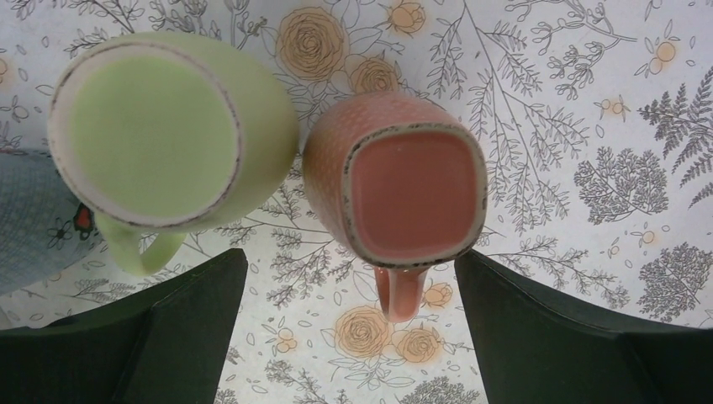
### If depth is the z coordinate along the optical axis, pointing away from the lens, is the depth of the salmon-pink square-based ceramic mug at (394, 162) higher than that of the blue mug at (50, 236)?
no

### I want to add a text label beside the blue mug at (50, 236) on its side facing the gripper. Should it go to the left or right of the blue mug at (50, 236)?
right

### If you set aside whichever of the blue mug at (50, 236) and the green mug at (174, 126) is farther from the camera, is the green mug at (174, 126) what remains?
yes

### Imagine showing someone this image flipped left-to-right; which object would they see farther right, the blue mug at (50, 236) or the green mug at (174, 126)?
the blue mug

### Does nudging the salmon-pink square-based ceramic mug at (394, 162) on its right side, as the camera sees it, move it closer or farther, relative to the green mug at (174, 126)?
closer

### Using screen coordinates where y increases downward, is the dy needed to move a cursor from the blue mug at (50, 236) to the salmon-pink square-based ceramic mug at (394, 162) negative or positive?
negative

